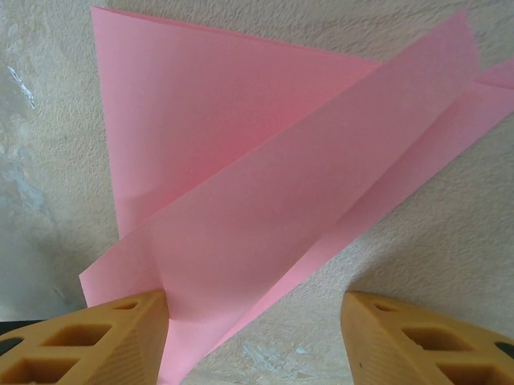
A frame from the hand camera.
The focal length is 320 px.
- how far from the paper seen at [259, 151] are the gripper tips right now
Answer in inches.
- 1.9 inches
